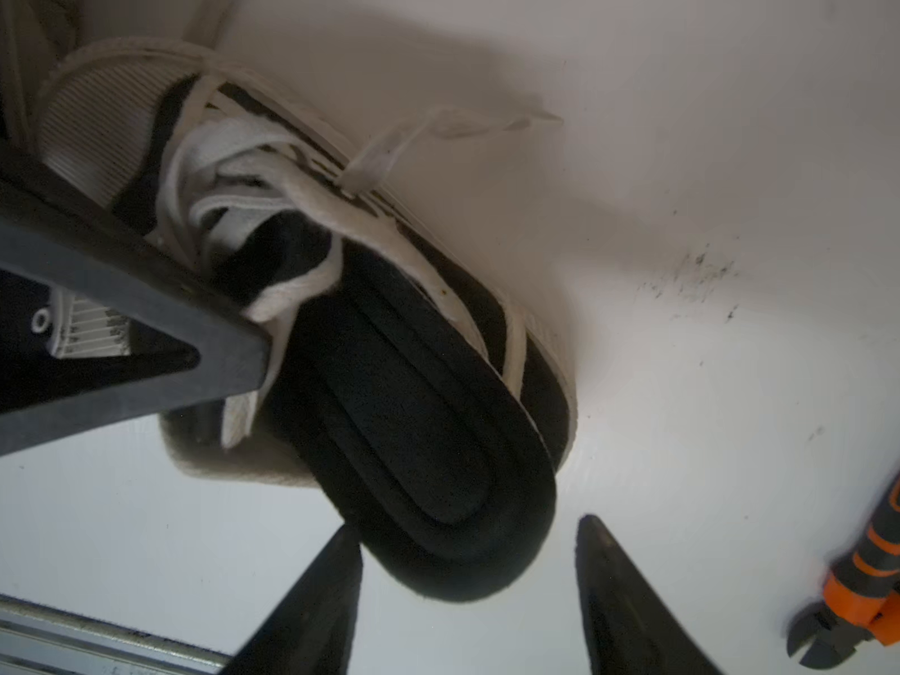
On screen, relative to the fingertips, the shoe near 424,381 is higher.
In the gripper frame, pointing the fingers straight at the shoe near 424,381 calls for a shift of 12 millimetres to the left and 22 millimetres up.
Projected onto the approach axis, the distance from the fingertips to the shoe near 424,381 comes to 38 millimetres.
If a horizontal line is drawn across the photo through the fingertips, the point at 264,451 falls above it.
